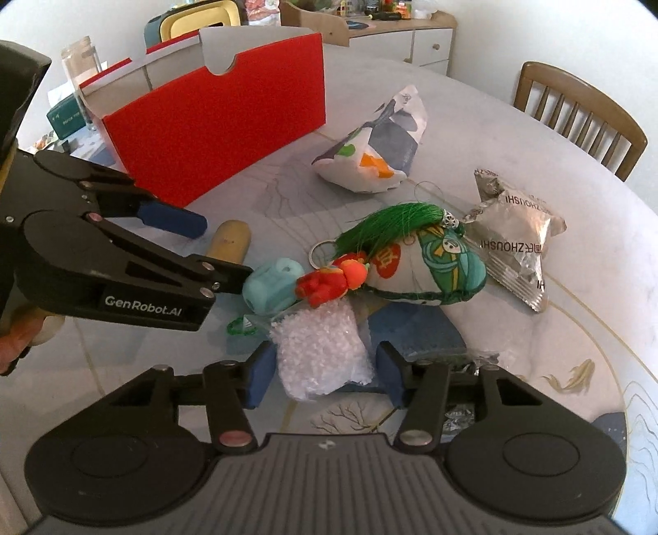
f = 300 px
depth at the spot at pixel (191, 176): 0.232 m.
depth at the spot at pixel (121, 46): 0.447 m.
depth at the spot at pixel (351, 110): 0.331 m.
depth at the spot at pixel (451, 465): 0.046 m.
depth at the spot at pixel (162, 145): 0.193 m.
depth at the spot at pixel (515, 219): 0.175 m.
